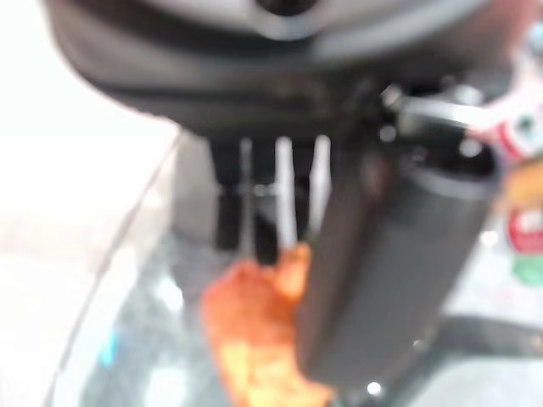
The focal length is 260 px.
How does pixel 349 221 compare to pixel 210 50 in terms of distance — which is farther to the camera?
pixel 349 221

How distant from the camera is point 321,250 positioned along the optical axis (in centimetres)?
9.5

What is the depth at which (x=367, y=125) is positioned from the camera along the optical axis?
0.069 metres

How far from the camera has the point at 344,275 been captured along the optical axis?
83 millimetres

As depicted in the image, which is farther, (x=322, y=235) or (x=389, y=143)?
(x=322, y=235)

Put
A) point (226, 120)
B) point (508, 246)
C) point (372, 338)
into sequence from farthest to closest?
point (508, 246) > point (372, 338) > point (226, 120)

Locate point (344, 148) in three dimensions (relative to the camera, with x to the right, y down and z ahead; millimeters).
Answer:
(19, -20, 80)

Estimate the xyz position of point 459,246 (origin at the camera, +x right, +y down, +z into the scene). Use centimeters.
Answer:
(4.3, 0.8, 6.3)

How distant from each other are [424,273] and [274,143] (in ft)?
0.312

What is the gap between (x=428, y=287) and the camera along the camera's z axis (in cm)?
7.4

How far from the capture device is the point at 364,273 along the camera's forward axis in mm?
76

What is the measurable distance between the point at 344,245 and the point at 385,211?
2.1 centimetres

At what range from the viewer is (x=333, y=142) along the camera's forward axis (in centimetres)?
9.0

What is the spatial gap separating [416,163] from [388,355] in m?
0.077

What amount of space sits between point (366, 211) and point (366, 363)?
0.074 m

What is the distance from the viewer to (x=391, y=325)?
0.292ft

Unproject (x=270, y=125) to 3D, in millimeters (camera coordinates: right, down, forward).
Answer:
(-4, -24, 71)

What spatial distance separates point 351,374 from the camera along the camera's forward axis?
0.112 meters

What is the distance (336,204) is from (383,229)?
24 mm

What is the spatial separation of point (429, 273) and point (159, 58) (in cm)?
7.9

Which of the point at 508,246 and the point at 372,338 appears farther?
the point at 508,246

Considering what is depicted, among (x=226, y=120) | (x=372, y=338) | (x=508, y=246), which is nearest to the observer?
(x=226, y=120)

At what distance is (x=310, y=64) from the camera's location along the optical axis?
45 mm
